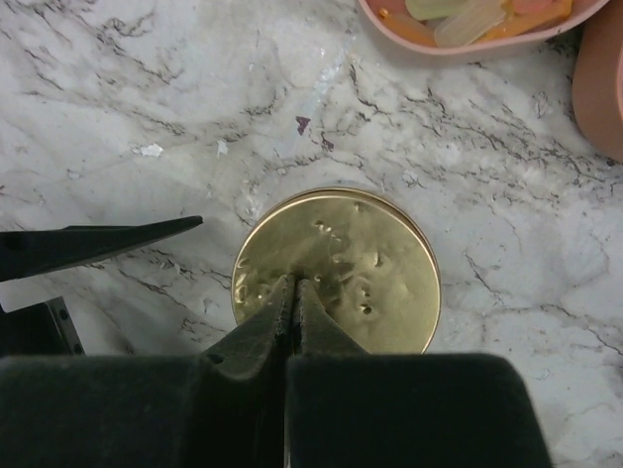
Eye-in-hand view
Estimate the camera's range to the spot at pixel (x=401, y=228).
14.2 cm.

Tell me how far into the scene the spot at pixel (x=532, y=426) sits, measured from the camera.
Looks like 3.0 cm.

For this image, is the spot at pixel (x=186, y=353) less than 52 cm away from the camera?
yep

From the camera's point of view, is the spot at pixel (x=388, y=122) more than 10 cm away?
yep

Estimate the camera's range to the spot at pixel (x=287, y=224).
Approximately 14.6 cm.

